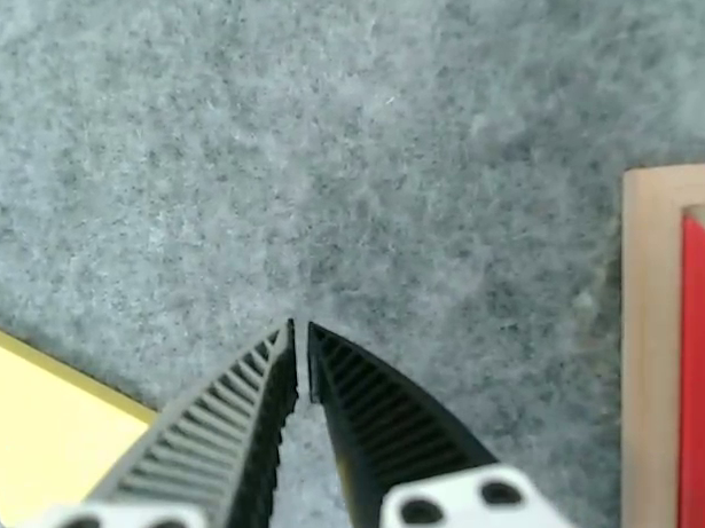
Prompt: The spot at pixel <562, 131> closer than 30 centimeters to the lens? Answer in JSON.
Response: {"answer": true}

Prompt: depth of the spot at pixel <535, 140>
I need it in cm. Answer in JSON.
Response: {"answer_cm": 13.7}

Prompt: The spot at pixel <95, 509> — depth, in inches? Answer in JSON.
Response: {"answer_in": 2.8}

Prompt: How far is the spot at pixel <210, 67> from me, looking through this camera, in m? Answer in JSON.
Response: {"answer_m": 0.145}

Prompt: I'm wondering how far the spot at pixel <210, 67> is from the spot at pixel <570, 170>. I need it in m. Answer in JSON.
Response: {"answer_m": 0.101}

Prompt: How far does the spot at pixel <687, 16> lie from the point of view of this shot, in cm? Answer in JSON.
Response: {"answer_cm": 12.8}

